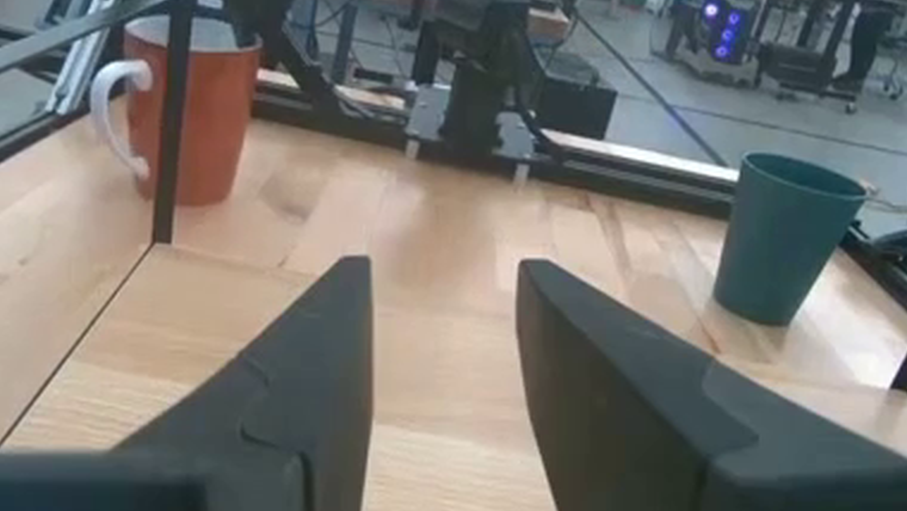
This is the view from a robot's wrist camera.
Q: From the camera's view, which of the two is not the leftmost: the orange-brown mug or the dark green cup?
A: The dark green cup.
Q: To swap the places of the orange-brown mug and the dark green cup, which way in the image must the orange-brown mug move, right or left?
A: Right.
